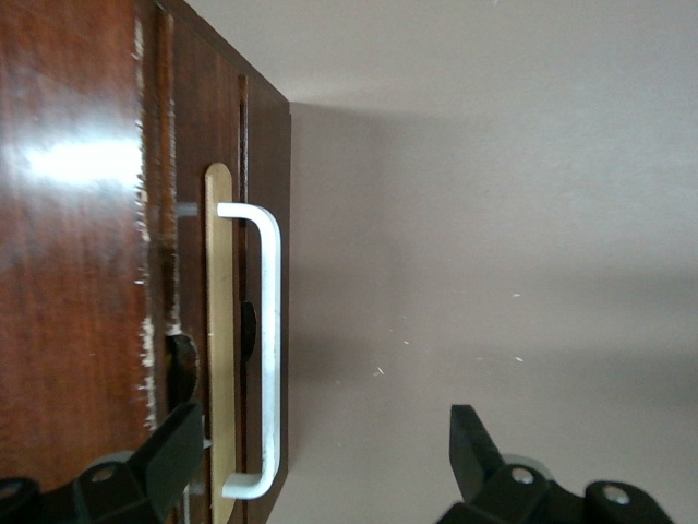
Approach-axis distance from fingertips to the drawer seen at <218, 329>, please. Measure in centimetres.

6.6 centimeters

I'm trying to aim at the drawer seen at <218, 329> — tell me the sideways and up/down shift. Measure in centimetres.

6.2 centimeters left, 2.3 centimeters up

